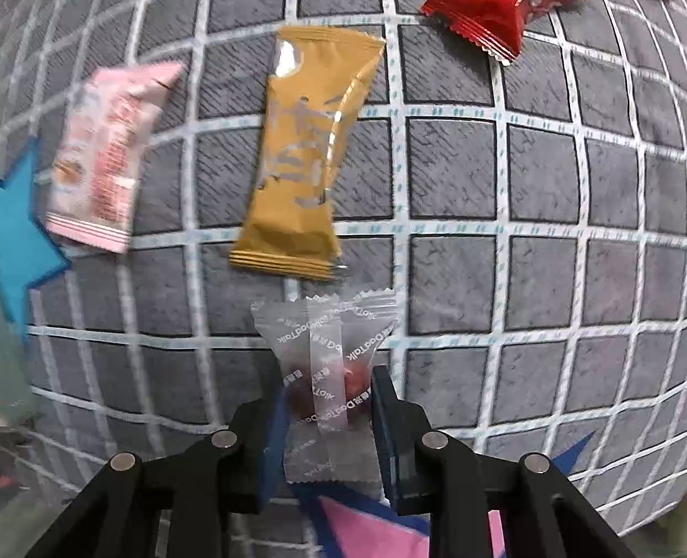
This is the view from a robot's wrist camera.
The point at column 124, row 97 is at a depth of 11.5 cm.
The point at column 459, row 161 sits 11.6 cm from the camera.
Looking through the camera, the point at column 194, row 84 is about 11.4 cm away.
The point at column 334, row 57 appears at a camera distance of 11.0 cm.
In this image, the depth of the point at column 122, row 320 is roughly 13.2 cm.
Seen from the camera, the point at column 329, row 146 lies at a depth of 11.7 cm.
